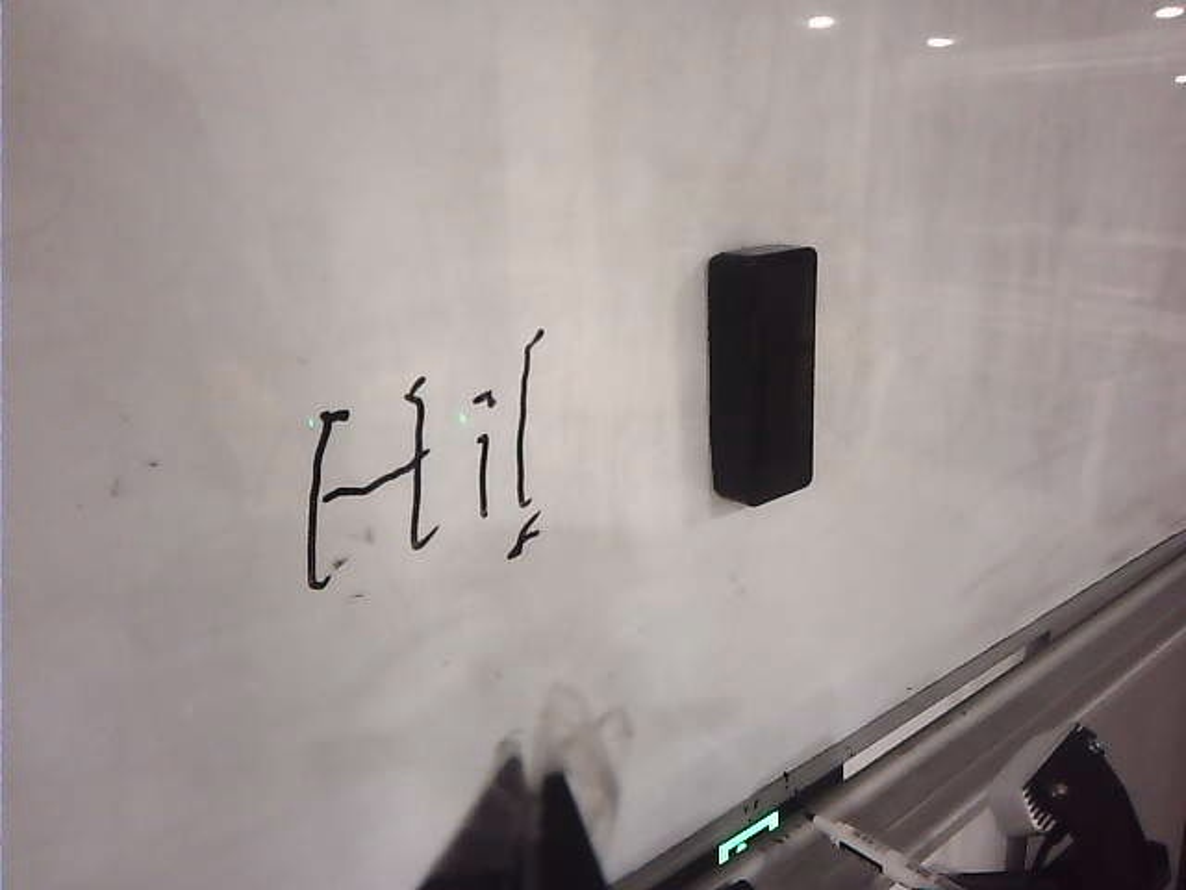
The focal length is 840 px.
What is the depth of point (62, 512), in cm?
25.7
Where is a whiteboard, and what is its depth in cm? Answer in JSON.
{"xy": [225, 223], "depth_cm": 26.8}
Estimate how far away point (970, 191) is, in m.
0.52
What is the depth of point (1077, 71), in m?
0.57
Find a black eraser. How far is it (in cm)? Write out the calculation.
Pixel: (760, 371)
Endpoints: (761, 247), (761, 505)
Size in the image = 505 - 247 = 258 px
Physical size: about 12.7 cm
Depth = focal length * physical size / size in the image = 840 * 12.7 / 258 = 41.3 cm
